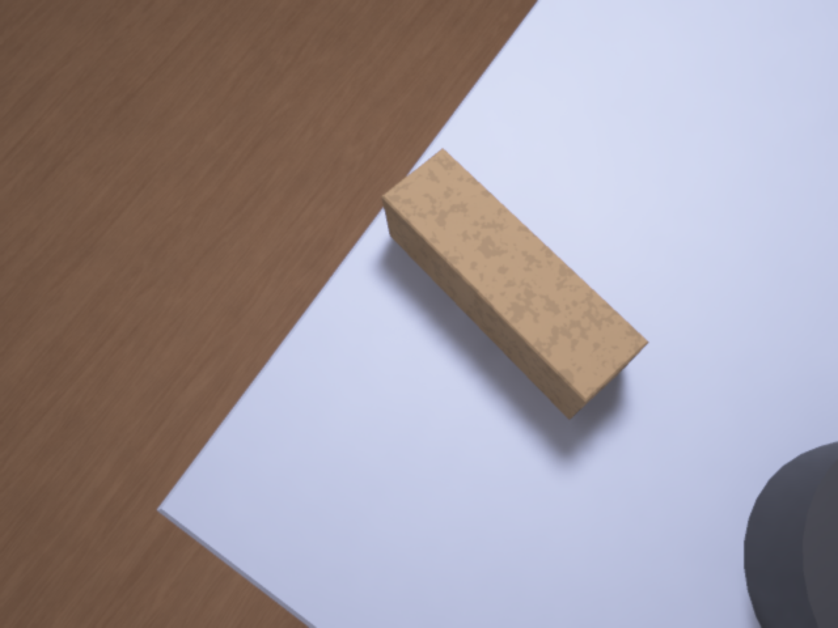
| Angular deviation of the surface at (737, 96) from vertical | 90° |
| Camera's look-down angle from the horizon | 71° |
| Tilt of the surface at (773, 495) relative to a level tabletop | 90° |
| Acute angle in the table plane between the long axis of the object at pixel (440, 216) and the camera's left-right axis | 49° |
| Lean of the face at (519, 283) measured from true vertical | 90° |
